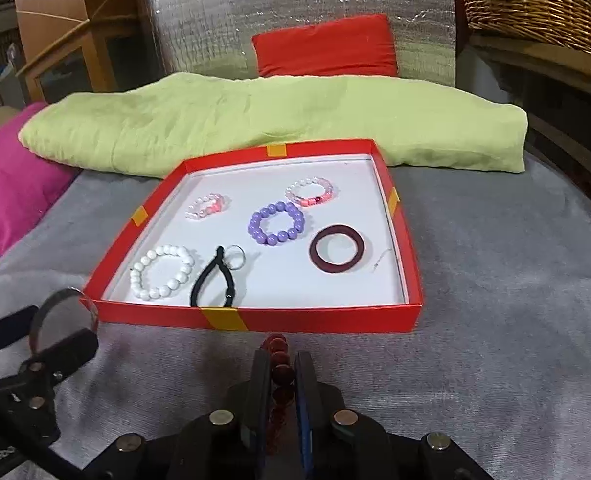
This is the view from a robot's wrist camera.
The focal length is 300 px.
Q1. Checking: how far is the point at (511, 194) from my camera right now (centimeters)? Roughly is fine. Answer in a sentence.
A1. In this image, the depth of the point at (511, 194) is roughly 32cm.

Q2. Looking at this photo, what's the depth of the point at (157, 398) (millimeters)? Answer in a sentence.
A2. The range from the camera to the point at (157, 398) is 160mm.

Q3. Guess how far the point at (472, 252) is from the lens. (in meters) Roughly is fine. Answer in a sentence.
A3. The point at (472, 252) has a depth from the camera of 0.24m.

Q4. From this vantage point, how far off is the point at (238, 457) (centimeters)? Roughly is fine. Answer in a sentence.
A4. The point at (238, 457) is at a depth of 6cm.

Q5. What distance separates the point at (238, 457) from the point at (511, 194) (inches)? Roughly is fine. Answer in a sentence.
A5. The point at (238, 457) and the point at (511, 194) sit about 17in from each other.

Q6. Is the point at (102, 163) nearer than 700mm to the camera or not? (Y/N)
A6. Y

